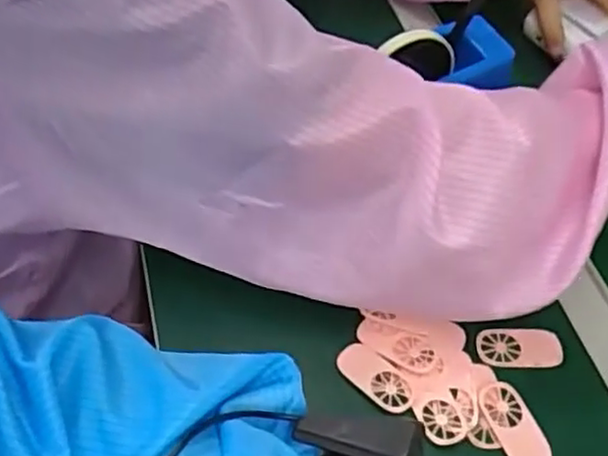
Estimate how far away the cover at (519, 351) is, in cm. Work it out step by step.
Edge pixels: (475, 348), (562, 348)
True size ~ 6.1 cm
Size in pixels = 562 - 475 = 87 px
Focal length ~ 670 px
Depth = focal length * true size / size in pixels = 670 * 6.1 / 87 = 47.0 cm
